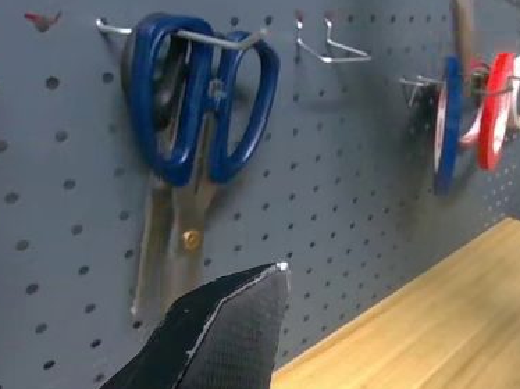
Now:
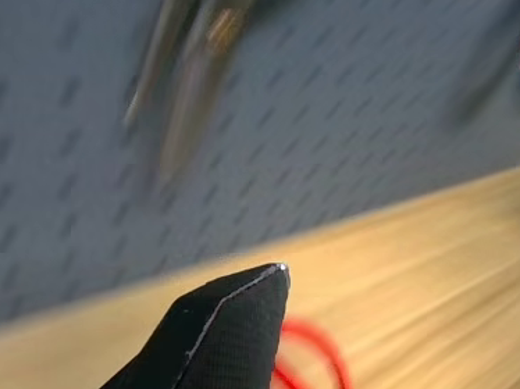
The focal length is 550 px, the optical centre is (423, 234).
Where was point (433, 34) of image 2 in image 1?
[350, 174]
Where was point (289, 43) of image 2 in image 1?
[240, 223]
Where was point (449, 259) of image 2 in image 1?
[423, 342]
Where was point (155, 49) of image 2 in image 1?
[143, 264]
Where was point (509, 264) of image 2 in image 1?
[476, 331]
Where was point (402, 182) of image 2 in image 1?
[366, 290]
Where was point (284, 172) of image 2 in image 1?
hidden
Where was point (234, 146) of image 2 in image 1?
hidden
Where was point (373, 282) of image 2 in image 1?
[362, 382]
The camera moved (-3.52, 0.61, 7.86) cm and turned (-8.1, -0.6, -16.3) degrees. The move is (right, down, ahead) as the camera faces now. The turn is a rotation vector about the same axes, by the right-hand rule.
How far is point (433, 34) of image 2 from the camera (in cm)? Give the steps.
In image 1: (350, 174)
Lens distortion: small
Without the rotation = (350, 174) rotated by (8.1, 0.6, 16.3) degrees = (385, 77)
Disparity in x = 385 - 433 = -48 px
Pixels from centre = 385 - 423 = -38 px
Depth = (focal length * move right - pixels from centre * move ahead) / disparity = (550 * (-3.52) - (-38) * 7.86) / (-48) = (-1936 - (-298.68)) / (-48) = -1637.32 / (-48) = 34.1 cm
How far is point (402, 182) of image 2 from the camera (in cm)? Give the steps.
In image 1: (366, 290)
Lens distortion: small
Without the rotation = (366, 290) rotated by (8.1, 0.6, 16.3) degrees = (369, 196)
Disparity in x = 369 - 402 = -33 px
Pixels from centre = 369 - 423 = -54 px
Depth = (focal length * move right - pixels from centre * move ahead) / disparity = (550 * (-3.52) - (-54) * 7.86) / (-33) = (-1936 - (-424.44)) / (-33) = -1511.56 / (-33) = 45.8 cm
